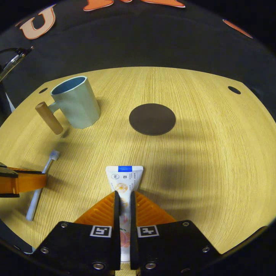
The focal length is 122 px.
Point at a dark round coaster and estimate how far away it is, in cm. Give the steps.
Position in the image: (152, 119)
Endpoints: (128, 119), (176, 119)
Apparent size = 176 − 128 = 48 px
Physical size ≈ 11.1 cm
Depth = focal length × physical size / apparent size = 122 × 11.1 / 48 = 28.2 cm
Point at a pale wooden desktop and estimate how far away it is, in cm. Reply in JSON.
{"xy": [202, 153], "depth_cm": 20.5}
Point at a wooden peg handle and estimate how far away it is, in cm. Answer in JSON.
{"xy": [49, 117], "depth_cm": 21.3}
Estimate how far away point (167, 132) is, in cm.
24.5
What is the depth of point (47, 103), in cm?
40.8
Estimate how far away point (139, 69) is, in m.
0.449
